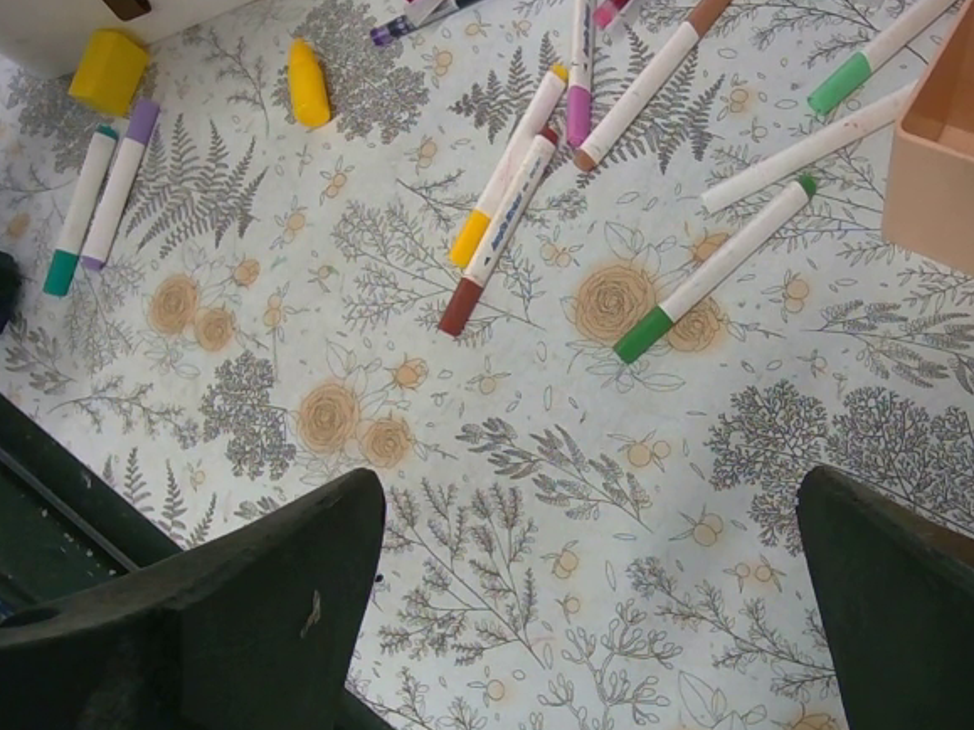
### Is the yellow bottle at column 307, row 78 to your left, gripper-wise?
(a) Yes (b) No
(a) Yes

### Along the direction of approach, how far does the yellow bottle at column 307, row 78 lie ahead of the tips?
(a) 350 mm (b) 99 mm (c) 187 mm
(a) 350 mm

